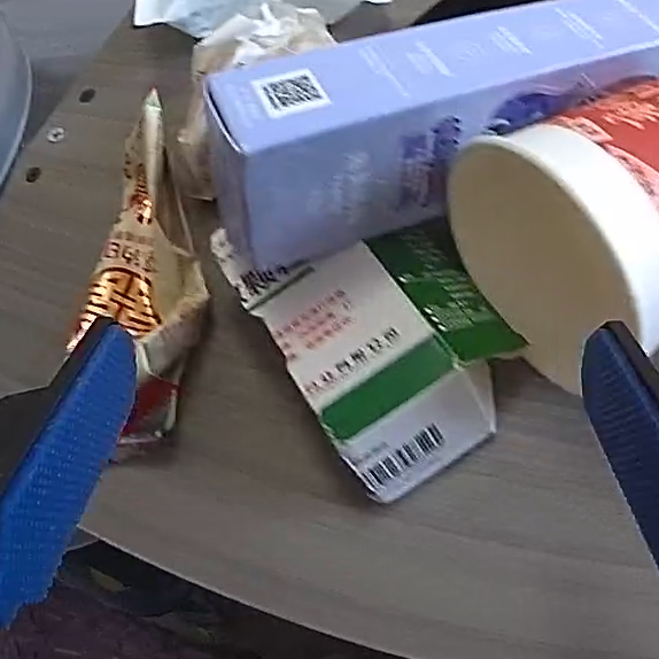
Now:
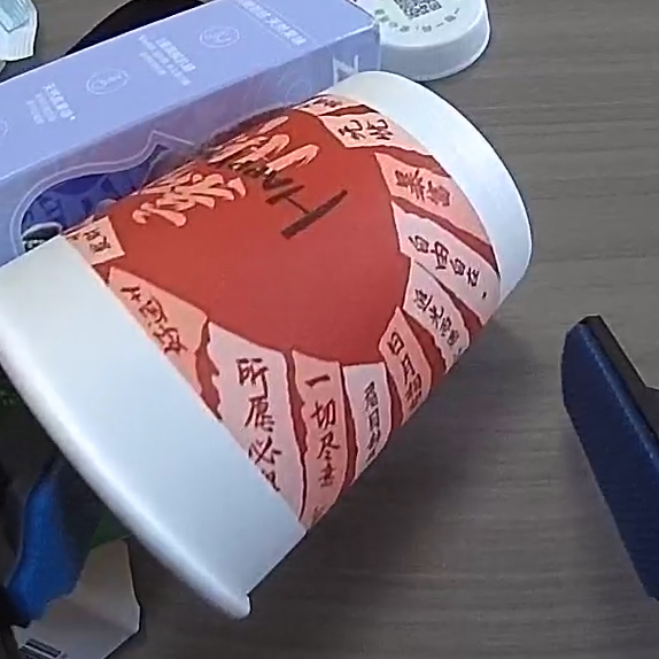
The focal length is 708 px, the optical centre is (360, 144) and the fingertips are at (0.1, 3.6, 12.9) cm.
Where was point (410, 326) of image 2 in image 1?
out of view
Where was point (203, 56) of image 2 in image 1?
[605, 31]
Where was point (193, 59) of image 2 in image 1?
[599, 31]
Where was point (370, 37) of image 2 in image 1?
out of view
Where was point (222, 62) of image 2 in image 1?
[618, 37]
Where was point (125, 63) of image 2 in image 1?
[555, 25]
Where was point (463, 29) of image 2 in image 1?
out of view
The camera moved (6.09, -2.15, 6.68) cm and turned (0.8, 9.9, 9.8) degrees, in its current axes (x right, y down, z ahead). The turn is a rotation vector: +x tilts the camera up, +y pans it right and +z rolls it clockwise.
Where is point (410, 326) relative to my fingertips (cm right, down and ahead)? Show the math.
In image 1: out of view, so can't triangulate
Estimated depth: about 10.1 cm
Right of the camera = (x - centre x) * depth / focal length = (410 - 360) * 10.1 / 708 = 0.7 cm
Down from the camera = (y - centre y) * depth / focal length = (326 - 144) * 10.1 / 708 = 2.6 cm
Offset = (right, down, depth) - fingertips = (0.7, 2.6, 10.1) - (0.1, 3.6, 12.9) = (0.6, -1.0, -2.8) cm
Between the fingers? maybe
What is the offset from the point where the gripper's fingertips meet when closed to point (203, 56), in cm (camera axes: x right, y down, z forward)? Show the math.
In image 1: (605, 31)
Lens distortion: too large to triangulate
Estimated depth: about 13.7 cm
Right of the camera = (x - centre x) * depth / focal length = (203 - 360) * 13.7 / 708 = -3.0 cm
Down from the camera = (y - centre y) * depth / focal length = (56 - 144) * 13.7 / 708 = -1.7 cm
Offset = (right, down, depth) - fingertips = (-3.0, -1.7, 13.7) - (0.1, 3.6, 12.9) = (-3.1, -5.3, 0.8) cm
Between the fingers? no
